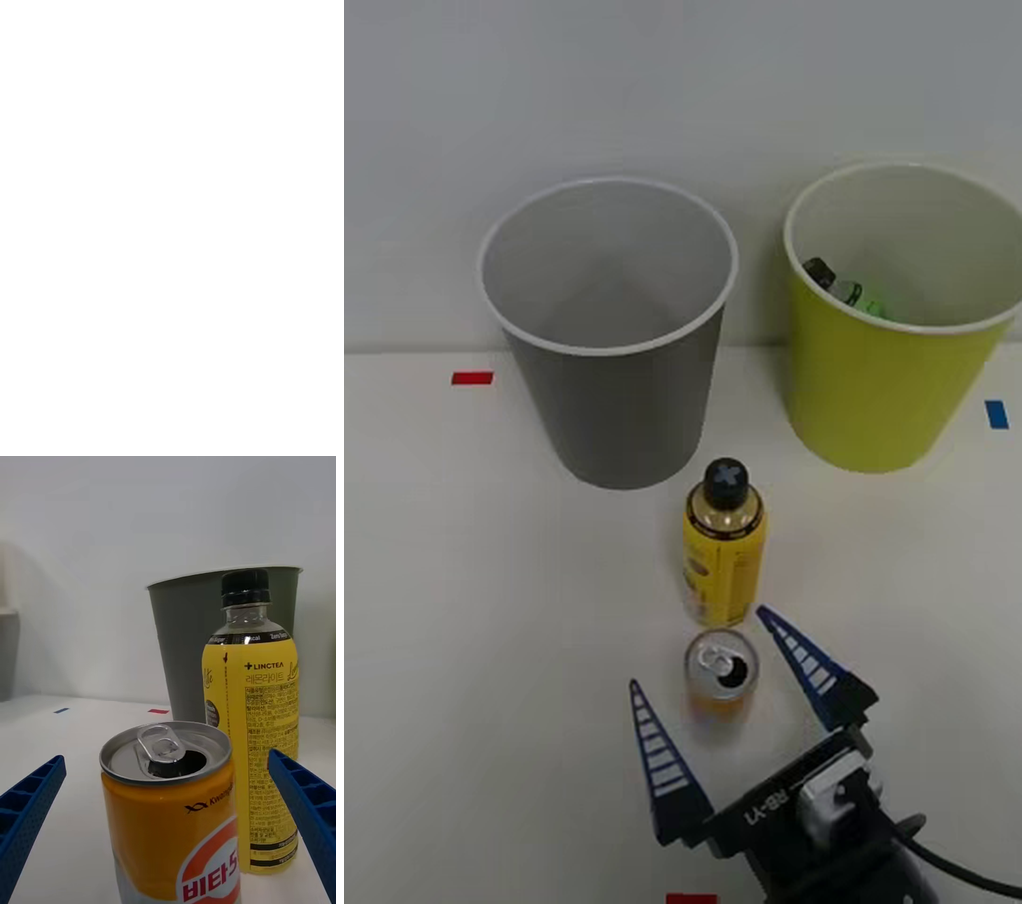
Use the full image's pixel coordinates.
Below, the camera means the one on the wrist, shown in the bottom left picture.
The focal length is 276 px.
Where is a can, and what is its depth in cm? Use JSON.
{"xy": [171, 821], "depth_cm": 8.6}
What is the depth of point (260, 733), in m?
0.166
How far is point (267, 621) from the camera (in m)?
0.174
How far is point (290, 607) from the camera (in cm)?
32.4
